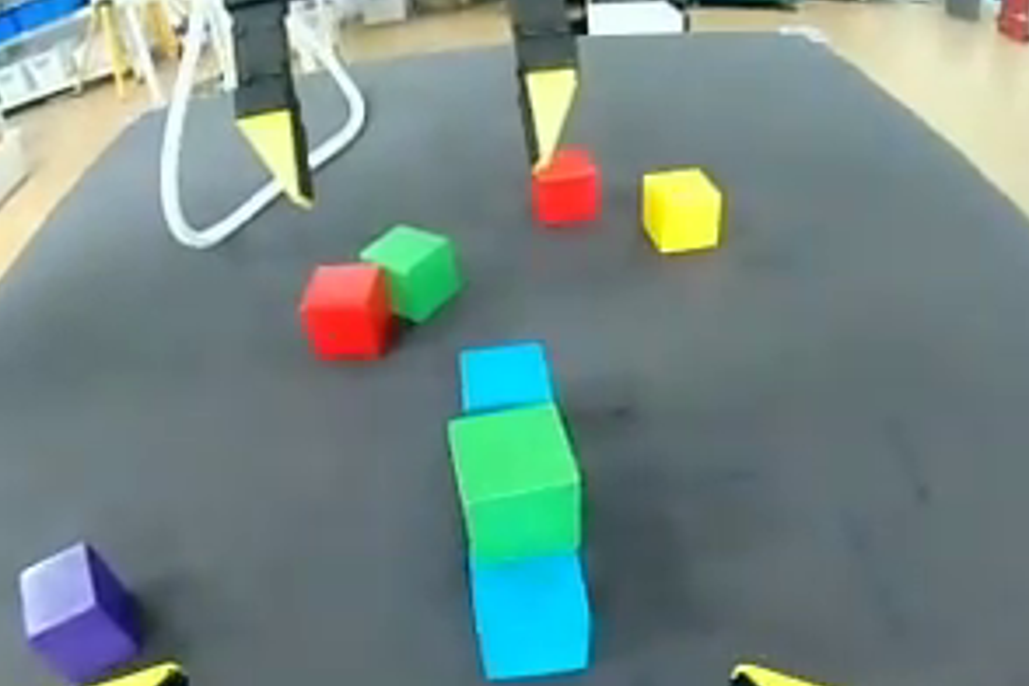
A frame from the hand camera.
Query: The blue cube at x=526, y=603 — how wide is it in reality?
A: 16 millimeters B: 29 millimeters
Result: B
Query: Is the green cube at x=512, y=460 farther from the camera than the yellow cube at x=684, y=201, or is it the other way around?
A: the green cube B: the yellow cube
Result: B
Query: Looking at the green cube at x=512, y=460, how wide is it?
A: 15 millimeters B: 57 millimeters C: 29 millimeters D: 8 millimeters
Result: C
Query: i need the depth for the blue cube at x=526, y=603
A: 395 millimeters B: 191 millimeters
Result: B
